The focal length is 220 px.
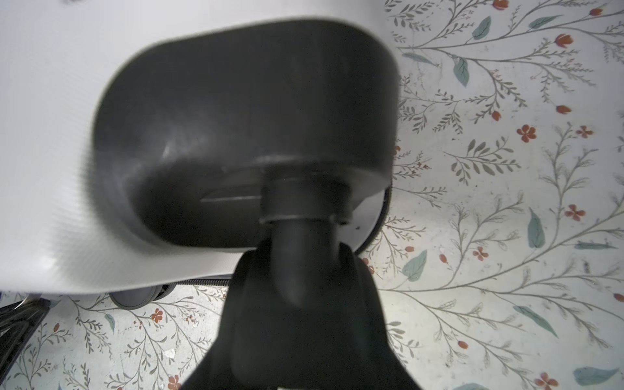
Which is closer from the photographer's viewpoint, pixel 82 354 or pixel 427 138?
pixel 427 138

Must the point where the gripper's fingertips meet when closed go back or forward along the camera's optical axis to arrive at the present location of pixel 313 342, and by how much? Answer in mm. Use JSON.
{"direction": "back", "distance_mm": 46}

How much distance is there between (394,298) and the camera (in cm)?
22.0

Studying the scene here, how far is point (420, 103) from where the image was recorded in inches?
9.88

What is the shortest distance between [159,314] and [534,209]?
16.67 inches

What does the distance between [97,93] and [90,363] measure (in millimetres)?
391

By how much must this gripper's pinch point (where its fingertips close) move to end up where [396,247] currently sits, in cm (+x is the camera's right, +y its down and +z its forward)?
(10.0, 0.6, 13.4)

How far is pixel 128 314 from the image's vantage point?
11.08 inches

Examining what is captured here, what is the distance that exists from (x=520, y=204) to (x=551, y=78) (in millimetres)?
130

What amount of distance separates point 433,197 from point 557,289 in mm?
120

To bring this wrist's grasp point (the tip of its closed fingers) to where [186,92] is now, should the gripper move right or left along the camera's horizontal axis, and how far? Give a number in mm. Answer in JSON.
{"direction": "left", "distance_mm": 24}

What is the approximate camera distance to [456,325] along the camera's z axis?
20.4 cm

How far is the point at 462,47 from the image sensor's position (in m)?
0.25

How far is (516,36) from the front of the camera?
241mm

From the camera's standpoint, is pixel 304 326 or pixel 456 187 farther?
pixel 456 187

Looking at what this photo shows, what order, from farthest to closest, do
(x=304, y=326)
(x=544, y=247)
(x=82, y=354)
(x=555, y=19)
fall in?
(x=82, y=354) → (x=555, y=19) → (x=544, y=247) → (x=304, y=326)

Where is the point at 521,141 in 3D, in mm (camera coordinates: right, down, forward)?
(223, -46, 221)

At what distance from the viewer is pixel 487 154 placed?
0.23m

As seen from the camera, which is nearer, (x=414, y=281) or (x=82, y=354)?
(x=414, y=281)

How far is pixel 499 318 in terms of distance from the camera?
0.20m

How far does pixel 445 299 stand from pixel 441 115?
0.18 metres

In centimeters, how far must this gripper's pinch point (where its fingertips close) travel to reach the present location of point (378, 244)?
16.1

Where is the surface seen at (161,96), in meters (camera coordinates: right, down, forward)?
(-0.031, -0.019, 0.048)

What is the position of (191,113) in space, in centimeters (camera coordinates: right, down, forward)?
(-2.4, -1.6, 4.7)

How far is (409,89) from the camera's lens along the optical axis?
0.844ft

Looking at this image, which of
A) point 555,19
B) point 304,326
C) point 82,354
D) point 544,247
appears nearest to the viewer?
point 304,326

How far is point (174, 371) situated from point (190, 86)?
32.5 centimetres
